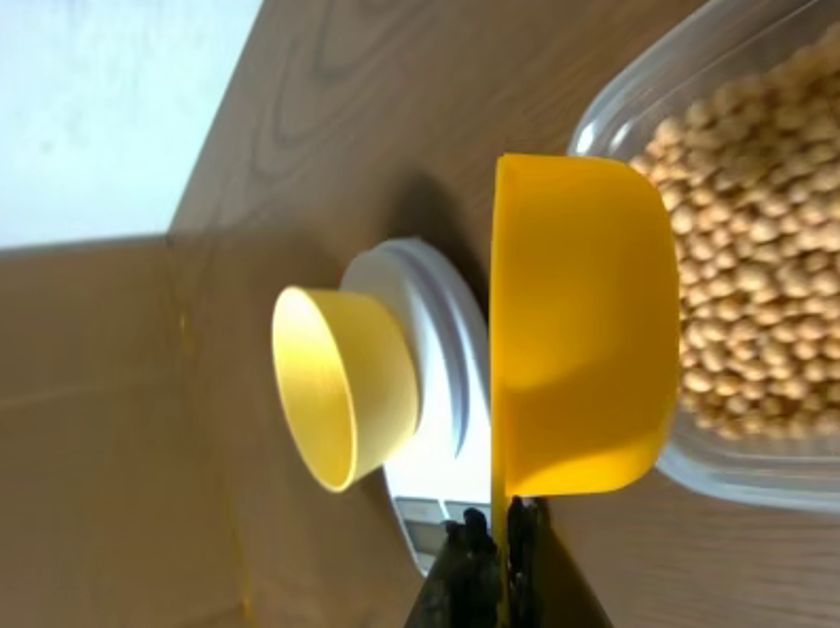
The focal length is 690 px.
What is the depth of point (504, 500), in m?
0.097
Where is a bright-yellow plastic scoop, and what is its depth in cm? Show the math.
Position in the image: (585, 335)
Opposite edges: (583, 159), (583, 491)
Apparent size = 491 - 159 = 332 px
True size ≈ 5.5 cm
Depth = focal length · true size / apparent size = 690 · 5.5 / 332 = 11.4 cm
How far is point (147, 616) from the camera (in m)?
1.009
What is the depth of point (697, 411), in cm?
19.5
